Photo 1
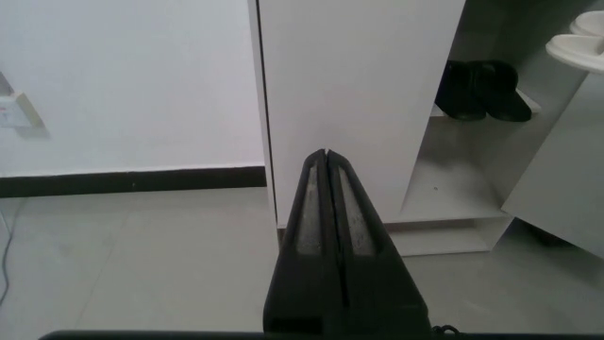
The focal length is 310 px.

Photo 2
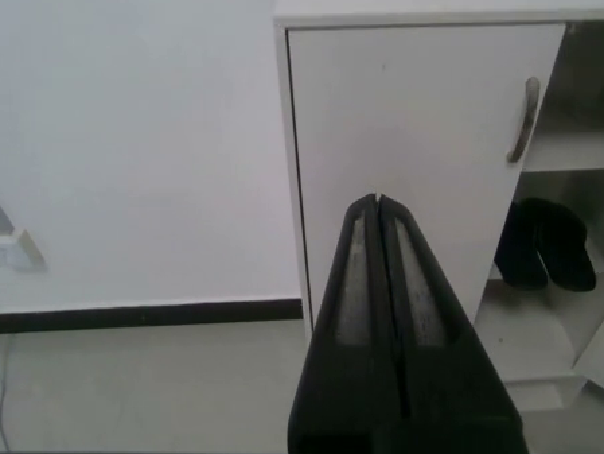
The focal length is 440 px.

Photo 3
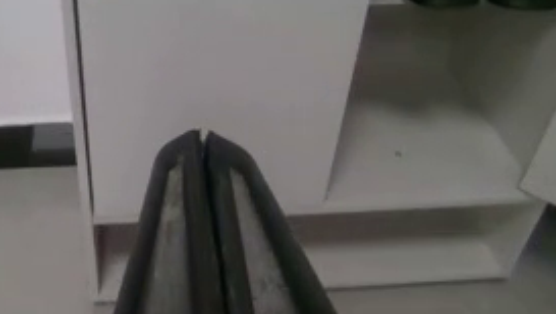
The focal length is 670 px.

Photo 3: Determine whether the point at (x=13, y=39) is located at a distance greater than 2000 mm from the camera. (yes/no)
No

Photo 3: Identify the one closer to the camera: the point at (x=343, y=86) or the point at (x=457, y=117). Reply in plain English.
The point at (x=343, y=86) is nearer.

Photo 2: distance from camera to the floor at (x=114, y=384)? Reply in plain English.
The floor at (x=114, y=384) sits about 911 mm away.

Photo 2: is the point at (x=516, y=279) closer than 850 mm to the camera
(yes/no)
Yes

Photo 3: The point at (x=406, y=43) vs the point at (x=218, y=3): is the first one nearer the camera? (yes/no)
No

